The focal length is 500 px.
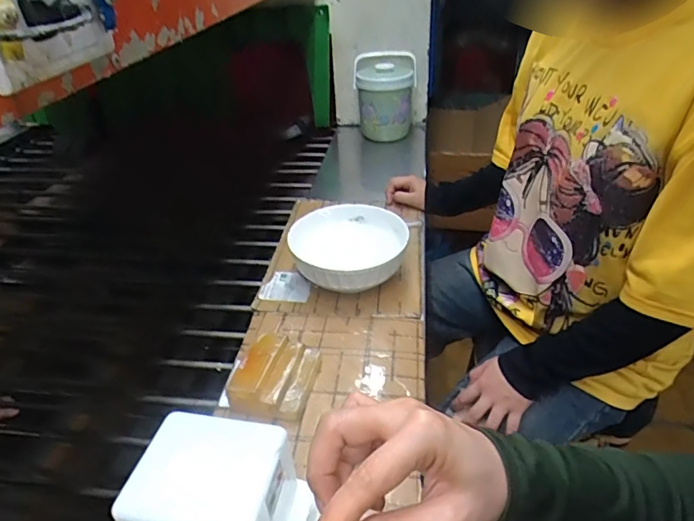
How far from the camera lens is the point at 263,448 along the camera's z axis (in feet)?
1.345

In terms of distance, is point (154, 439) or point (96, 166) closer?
point (154, 439)

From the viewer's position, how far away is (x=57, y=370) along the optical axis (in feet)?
3.464

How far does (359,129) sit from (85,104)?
0.819 meters

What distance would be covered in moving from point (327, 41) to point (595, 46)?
0.856 m

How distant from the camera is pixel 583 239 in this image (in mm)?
646

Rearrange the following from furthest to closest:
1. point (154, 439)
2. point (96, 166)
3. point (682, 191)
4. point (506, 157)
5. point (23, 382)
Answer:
point (96, 166) > point (23, 382) > point (506, 157) > point (682, 191) > point (154, 439)

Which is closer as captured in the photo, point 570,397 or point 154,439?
point 154,439

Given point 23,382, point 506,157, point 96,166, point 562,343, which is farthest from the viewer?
point 96,166

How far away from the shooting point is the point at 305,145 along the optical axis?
1326 mm

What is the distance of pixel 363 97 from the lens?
1.255 metres

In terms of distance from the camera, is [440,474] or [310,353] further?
[310,353]

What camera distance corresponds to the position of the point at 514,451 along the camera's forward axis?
27.9 cm

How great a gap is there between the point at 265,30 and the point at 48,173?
2.346ft

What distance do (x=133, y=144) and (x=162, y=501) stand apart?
1.401m

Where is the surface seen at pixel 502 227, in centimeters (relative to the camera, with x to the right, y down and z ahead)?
(24.1, -5.2, 78.5)

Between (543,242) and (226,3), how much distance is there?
512 millimetres

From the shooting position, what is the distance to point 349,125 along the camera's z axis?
55.18 inches

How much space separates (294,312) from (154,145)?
1.050 m

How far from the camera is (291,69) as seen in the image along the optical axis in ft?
4.381

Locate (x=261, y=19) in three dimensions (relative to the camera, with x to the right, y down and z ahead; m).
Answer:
(-0.211, -0.593, 1.242)

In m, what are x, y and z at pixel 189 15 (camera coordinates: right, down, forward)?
(-0.164, -0.254, 0.524)

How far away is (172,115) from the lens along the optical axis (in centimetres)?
140.5
